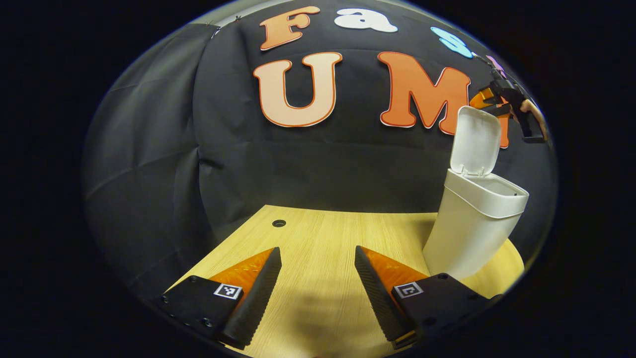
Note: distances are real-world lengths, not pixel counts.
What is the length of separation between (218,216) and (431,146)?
866 mm

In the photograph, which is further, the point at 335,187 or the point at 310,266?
the point at 335,187

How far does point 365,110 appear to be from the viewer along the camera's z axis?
0.414 meters

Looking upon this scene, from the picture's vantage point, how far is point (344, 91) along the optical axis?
1.295 ft

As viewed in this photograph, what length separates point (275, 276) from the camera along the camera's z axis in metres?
0.115

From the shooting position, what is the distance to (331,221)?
1.954 ft

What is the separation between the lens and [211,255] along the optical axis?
1.284 ft

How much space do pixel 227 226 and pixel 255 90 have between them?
2.060ft

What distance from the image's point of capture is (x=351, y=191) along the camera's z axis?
0.561 meters

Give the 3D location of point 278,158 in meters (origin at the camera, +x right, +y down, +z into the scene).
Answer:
(-0.136, -0.096, 0.534)

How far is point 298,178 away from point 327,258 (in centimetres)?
32.1

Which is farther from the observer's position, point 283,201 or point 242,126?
point 283,201

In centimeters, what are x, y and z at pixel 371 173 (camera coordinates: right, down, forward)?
(18.3, -3.5, 51.2)

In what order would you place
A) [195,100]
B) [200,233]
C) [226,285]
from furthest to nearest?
[200,233], [195,100], [226,285]

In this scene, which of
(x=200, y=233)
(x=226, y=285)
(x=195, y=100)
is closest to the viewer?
(x=226, y=285)

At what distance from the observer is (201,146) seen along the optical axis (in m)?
0.453

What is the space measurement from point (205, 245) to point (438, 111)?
105.8 cm

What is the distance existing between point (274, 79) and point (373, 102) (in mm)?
323

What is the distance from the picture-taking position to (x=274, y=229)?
55.2 cm

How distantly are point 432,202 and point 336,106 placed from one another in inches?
21.72

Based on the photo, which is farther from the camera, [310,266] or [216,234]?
[216,234]

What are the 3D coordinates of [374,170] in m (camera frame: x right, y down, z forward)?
(0.192, -0.047, 0.503)

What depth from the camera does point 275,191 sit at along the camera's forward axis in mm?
606
